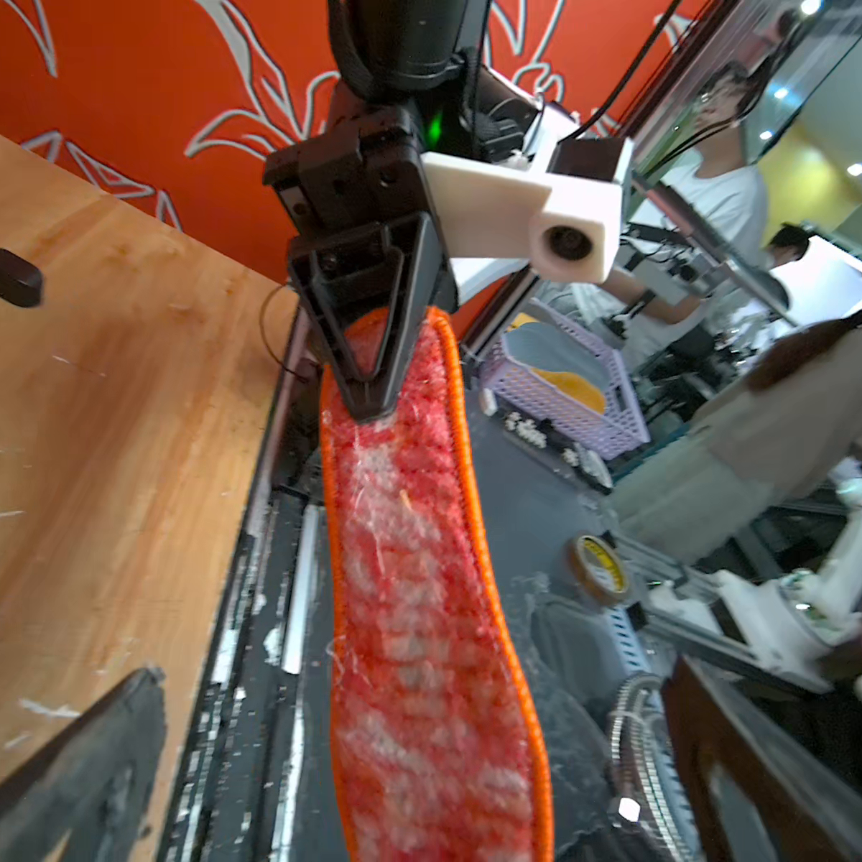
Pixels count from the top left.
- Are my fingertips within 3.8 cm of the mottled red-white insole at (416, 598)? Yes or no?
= no
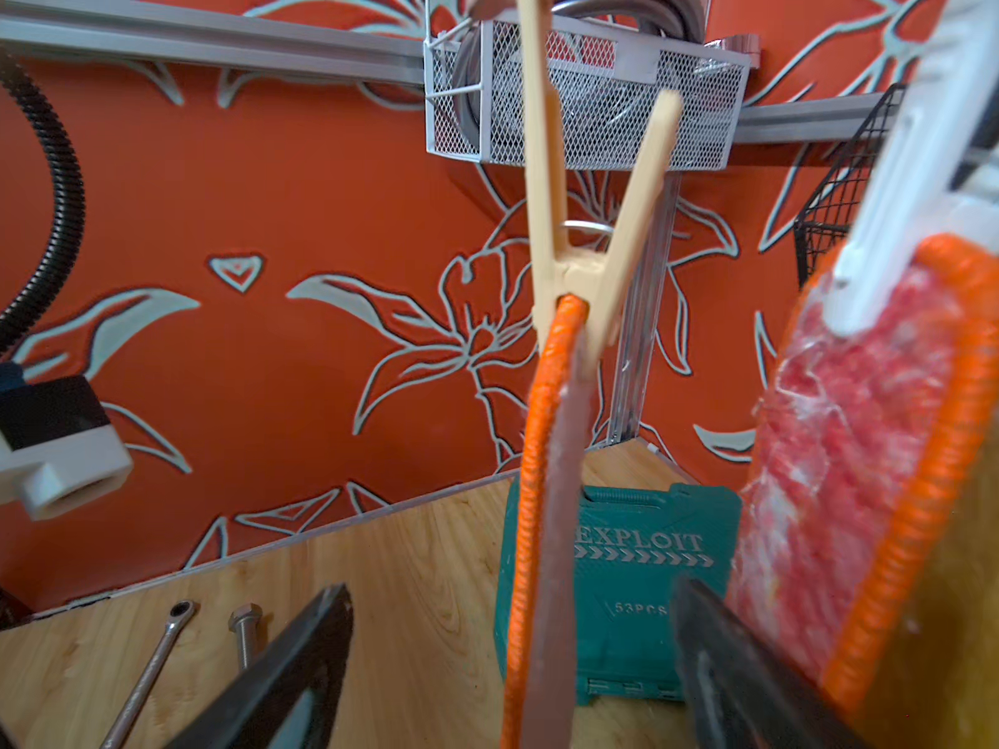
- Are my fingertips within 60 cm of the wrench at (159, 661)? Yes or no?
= yes
